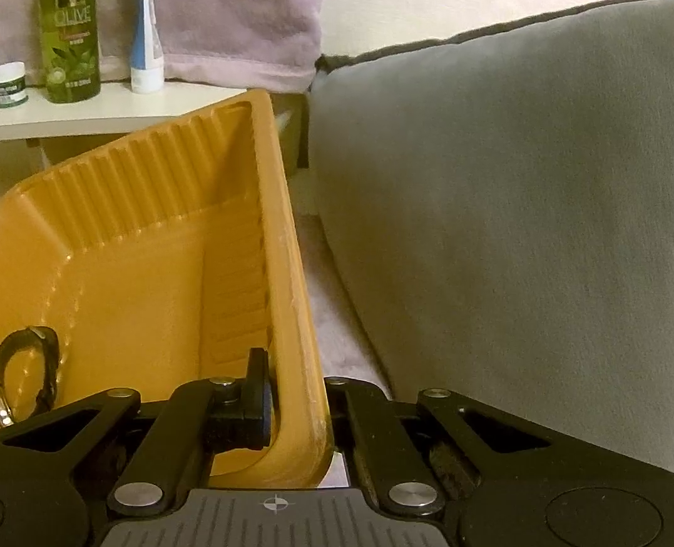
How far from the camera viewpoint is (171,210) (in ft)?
0.894

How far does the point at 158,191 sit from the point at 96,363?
115 mm

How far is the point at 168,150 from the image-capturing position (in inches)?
9.84

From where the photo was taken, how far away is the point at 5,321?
0.189 m

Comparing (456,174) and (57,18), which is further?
(57,18)

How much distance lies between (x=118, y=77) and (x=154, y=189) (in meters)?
0.151

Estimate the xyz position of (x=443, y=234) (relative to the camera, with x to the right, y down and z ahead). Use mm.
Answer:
(53, -19, 225)

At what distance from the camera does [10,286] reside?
20.2 centimetres

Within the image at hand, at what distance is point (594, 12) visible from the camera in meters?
0.180

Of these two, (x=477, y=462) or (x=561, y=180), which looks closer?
(x=477, y=462)

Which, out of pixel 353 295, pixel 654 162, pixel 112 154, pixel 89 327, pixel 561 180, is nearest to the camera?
pixel 654 162

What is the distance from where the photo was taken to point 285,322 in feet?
0.354

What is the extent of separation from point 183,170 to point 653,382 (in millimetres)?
266

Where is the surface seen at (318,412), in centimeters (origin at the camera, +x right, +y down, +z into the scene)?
(-0.3, 2.8, 9.1)

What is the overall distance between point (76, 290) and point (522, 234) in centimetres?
23.8

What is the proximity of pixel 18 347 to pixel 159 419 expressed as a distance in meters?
0.162

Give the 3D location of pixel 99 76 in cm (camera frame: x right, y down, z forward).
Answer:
(-18.6, -15.7, 31.1)

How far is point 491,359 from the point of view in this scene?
206 millimetres

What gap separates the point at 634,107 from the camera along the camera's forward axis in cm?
15.7

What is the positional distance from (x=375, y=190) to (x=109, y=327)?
0.164 m

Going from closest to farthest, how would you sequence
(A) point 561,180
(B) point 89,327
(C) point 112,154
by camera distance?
(A) point 561,180, (B) point 89,327, (C) point 112,154

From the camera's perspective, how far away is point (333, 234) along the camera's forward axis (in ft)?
1.025

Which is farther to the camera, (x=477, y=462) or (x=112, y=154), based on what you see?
(x=112, y=154)
